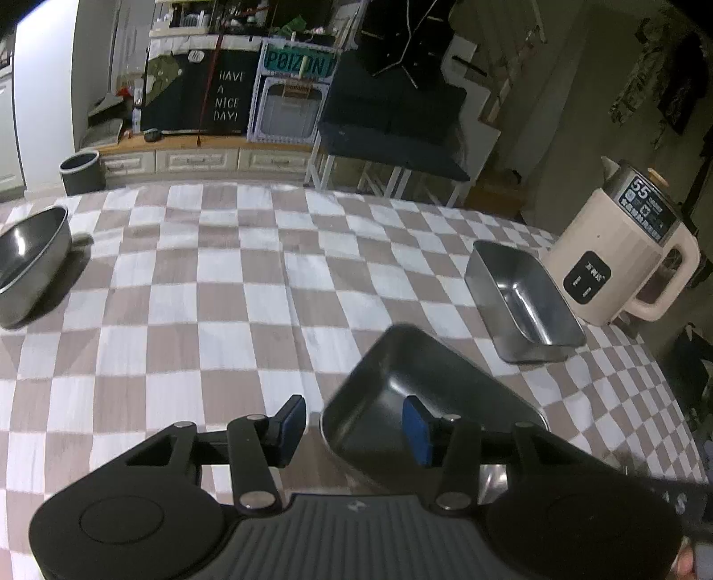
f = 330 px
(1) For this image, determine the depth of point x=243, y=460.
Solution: Roughly 7.6 centimetres from the viewpoint.
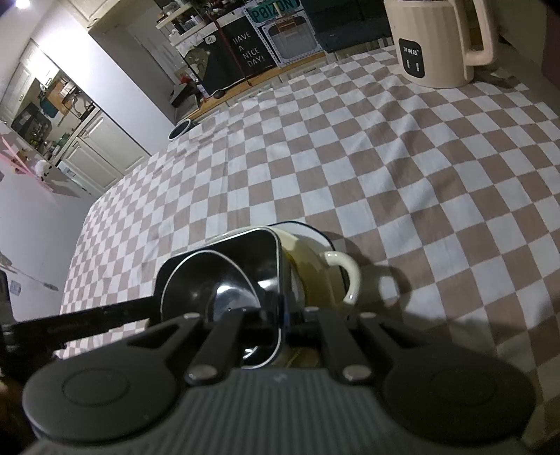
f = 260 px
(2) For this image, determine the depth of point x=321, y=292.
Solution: Roughly 18.4 centimetres from the viewpoint.
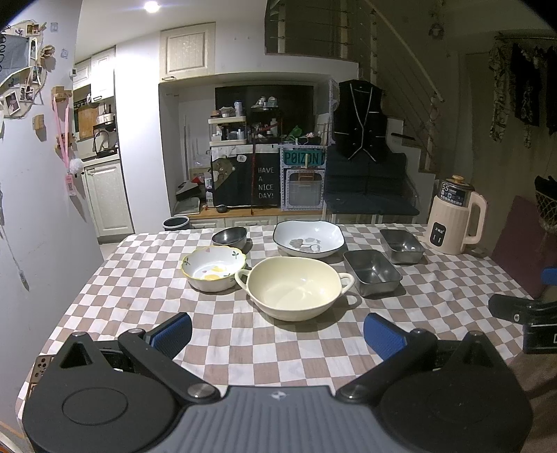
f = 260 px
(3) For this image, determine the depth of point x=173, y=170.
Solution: Roughly 219.4 centimetres from the viewpoint.
